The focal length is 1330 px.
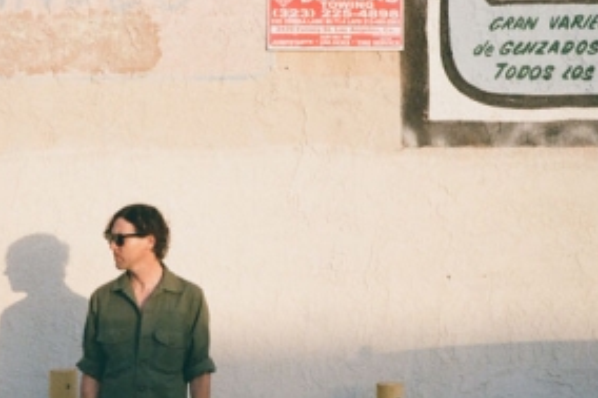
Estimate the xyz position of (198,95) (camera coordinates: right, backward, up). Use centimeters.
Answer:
(-51, -675, 53)

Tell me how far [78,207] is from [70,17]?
3.19ft

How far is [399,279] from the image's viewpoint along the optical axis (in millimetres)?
6834

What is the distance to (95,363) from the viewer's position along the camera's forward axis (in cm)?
545

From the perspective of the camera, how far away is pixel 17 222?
6696mm

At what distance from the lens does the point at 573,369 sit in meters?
6.88

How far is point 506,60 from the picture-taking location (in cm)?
687

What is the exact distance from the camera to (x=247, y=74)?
6762 millimetres

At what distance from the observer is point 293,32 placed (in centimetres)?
676

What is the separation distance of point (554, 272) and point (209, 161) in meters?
1.83

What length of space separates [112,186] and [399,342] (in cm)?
165

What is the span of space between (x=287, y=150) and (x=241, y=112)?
1.00 ft

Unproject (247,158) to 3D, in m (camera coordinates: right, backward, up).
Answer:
(-0.26, -6.78, 0.20)

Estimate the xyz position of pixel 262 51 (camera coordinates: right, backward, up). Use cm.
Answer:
(-19, -676, 75)

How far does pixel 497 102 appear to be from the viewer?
688cm

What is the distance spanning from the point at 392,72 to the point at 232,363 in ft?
5.52

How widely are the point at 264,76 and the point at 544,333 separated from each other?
1916 mm

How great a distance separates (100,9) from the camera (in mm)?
6719
